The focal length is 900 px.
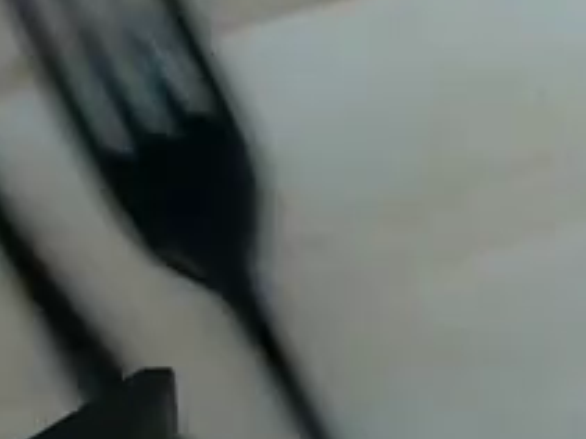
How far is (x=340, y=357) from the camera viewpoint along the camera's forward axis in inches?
5.58

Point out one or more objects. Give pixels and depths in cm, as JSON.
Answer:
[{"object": "dark fork", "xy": [154, 162], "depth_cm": 13.3}]

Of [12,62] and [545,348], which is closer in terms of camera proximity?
[12,62]

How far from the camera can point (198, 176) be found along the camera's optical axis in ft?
0.44

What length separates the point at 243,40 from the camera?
0.13m

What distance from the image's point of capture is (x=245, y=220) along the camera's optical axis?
13.6 cm

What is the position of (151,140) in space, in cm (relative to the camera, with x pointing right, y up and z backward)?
(-2.1, 1.1, -13.2)

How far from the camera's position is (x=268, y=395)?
0.14 m

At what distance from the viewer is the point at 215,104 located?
133 mm

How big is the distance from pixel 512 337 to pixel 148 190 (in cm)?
6.3

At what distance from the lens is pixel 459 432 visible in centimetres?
14.7

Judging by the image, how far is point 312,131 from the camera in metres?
0.14

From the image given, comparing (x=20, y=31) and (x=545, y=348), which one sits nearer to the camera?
(x=20, y=31)

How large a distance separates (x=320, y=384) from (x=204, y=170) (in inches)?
1.51

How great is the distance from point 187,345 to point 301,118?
0.127 ft

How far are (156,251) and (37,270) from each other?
17 mm

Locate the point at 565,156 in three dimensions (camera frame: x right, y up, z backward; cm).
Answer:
(4.4, 1.0, -14.4)
